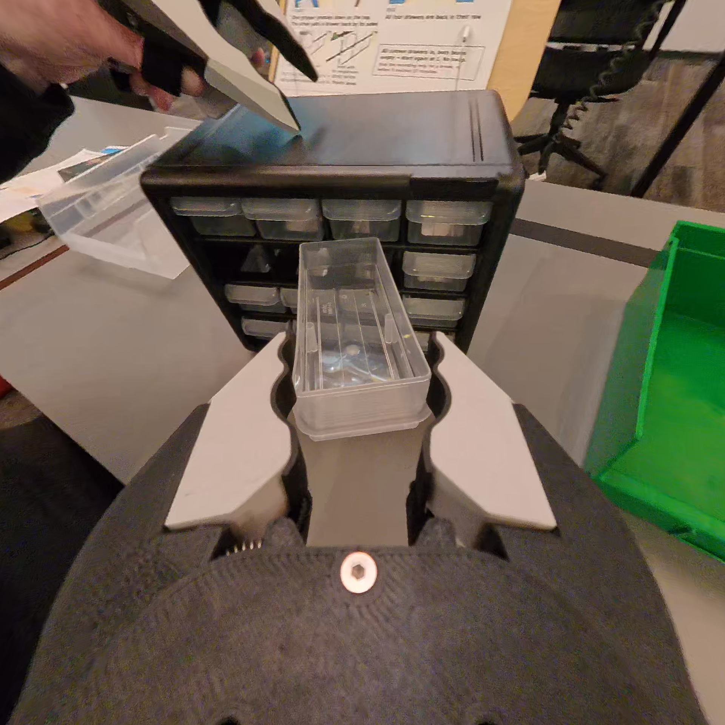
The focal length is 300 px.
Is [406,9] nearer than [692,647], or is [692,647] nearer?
[692,647]

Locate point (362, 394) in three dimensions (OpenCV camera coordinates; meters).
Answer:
(0.000, 0.013, 0.122)

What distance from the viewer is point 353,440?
316 millimetres

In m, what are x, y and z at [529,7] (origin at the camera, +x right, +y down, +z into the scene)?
(0.172, -0.366, 0.314)

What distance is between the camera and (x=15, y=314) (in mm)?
468

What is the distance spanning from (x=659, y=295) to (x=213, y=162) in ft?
1.240

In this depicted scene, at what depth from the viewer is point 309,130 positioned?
23.5 cm

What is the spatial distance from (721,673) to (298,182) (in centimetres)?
43.3

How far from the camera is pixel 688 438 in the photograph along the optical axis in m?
0.292

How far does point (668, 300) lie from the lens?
37.2cm

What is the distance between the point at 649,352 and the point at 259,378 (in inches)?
11.32

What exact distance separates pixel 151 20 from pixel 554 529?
29.0cm

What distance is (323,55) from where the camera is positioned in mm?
392

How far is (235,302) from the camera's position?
31.0 cm

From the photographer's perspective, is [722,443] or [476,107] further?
[722,443]

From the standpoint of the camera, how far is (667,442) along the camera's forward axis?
11.48 inches

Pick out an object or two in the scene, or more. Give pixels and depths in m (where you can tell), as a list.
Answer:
- table (98, 353): 0.411 m
- green bin (674, 372): 0.331 m
- black cabinet (392, 133): 0.221 m
- office chair (569, 98)
- clear plastic container (110, 223)
- instruction sheet (392, 39): 0.361 m

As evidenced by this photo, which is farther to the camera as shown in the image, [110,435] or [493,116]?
[110,435]
